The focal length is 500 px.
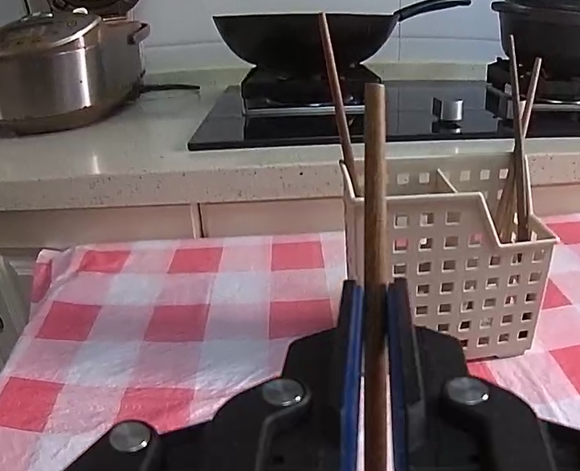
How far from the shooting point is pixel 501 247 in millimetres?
312

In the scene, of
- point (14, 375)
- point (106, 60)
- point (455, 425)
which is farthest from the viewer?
point (106, 60)

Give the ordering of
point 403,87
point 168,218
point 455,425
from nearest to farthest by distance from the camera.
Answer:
point 455,425, point 168,218, point 403,87

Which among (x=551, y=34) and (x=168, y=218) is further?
(x=551, y=34)

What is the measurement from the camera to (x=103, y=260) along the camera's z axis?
552 mm

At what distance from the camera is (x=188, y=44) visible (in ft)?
3.427

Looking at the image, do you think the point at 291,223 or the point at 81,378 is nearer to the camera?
the point at 81,378

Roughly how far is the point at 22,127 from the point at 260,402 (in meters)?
0.807

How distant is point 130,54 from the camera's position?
0.844 meters

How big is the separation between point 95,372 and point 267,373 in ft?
0.476

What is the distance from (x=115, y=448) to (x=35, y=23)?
0.808 m

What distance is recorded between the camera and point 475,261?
0.323 m

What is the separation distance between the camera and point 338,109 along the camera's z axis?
13.57 inches

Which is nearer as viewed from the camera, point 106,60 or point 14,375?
point 14,375

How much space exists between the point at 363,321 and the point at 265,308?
35.5 cm

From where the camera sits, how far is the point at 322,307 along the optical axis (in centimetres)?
45.8

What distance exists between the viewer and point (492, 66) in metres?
0.869

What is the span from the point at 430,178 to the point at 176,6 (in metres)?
0.864

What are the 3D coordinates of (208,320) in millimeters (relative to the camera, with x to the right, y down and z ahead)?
(-76, 78, 447)

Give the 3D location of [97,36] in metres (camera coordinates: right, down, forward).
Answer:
(-0.329, -0.312, 0.730)

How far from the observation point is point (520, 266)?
12.70 inches

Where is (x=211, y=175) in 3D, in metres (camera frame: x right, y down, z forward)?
(-0.087, -0.064, 0.540)

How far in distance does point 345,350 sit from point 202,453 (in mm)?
38
